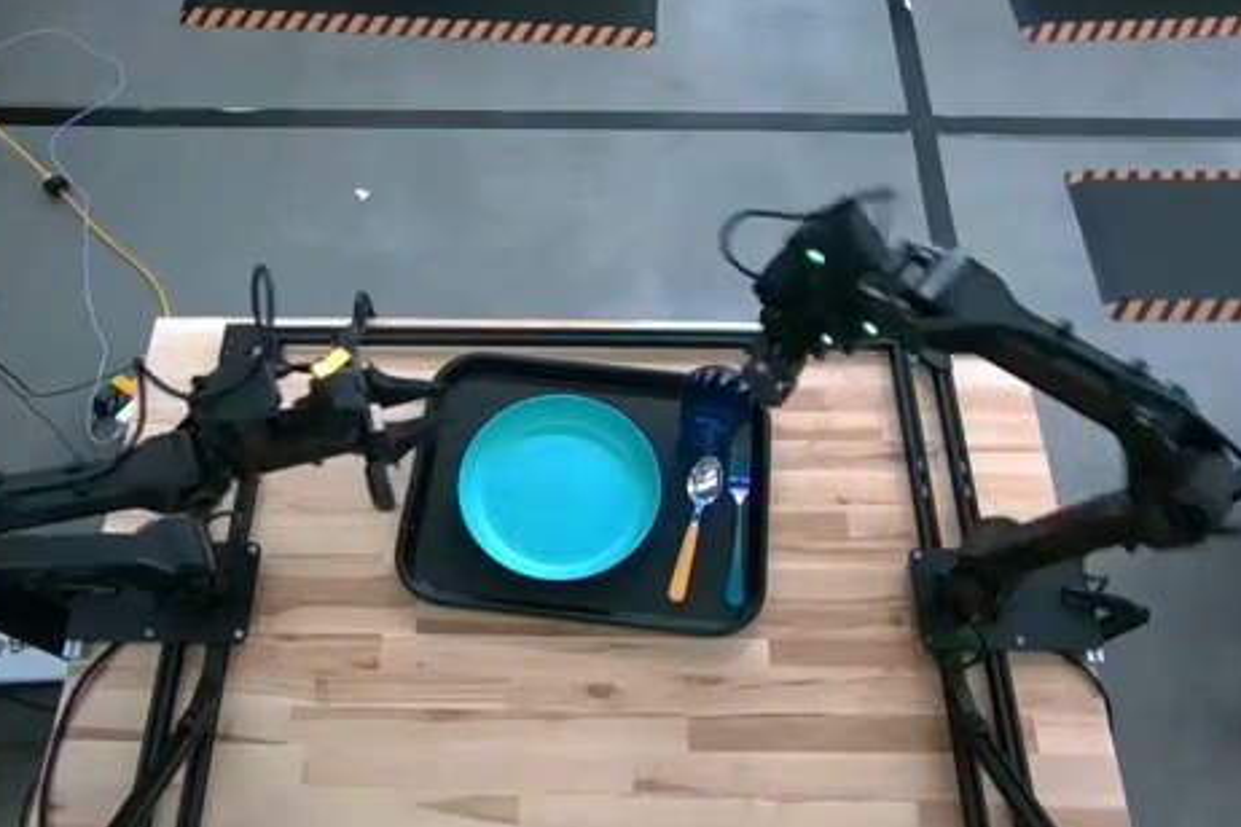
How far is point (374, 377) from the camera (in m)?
0.831
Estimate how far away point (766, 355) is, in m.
0.834
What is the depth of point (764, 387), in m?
0.835
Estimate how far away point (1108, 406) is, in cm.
65.7
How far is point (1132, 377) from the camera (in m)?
0.651
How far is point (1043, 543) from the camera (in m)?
0.825
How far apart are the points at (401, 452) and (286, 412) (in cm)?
11.6
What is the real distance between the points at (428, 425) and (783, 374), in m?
0.352
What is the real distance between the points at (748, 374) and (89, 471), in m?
0.610
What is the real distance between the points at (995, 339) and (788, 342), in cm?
21.9
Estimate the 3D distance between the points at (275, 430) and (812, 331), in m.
0.514
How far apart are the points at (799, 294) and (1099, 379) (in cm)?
26.8
